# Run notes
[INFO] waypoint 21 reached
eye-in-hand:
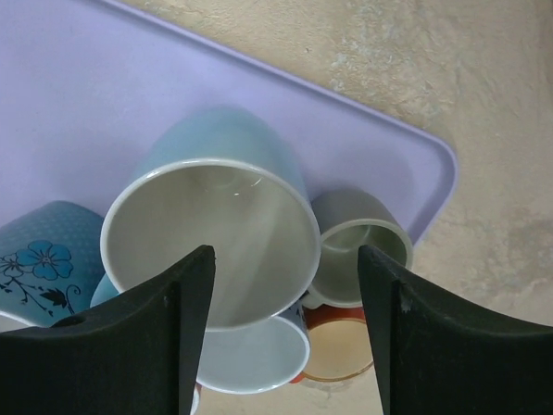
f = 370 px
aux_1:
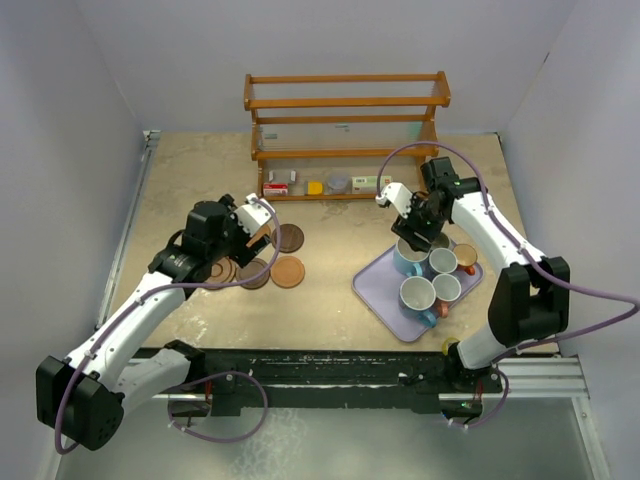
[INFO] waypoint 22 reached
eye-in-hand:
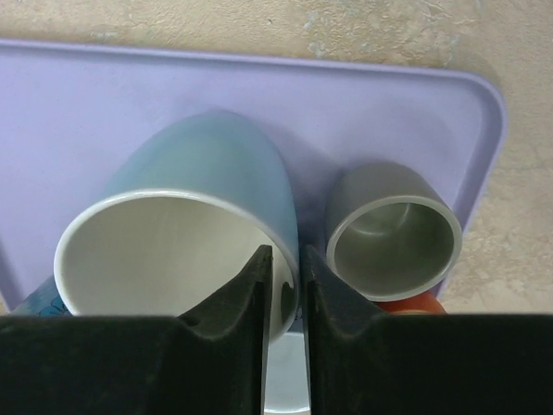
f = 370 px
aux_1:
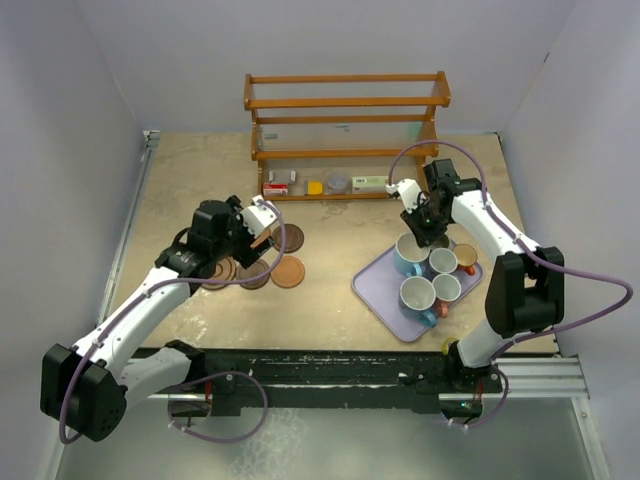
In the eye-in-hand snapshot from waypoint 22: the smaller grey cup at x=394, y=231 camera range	22.0 cm
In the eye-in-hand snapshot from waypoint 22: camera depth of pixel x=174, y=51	17.5 cm
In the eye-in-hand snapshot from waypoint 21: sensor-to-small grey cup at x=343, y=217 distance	20.4 cm
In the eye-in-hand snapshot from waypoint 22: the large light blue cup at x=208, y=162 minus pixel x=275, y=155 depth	-7.2 cm
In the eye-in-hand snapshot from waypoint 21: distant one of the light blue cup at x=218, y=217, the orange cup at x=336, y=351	The orange cup
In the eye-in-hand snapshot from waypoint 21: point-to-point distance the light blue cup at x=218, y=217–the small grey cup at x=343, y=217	7.4 cm
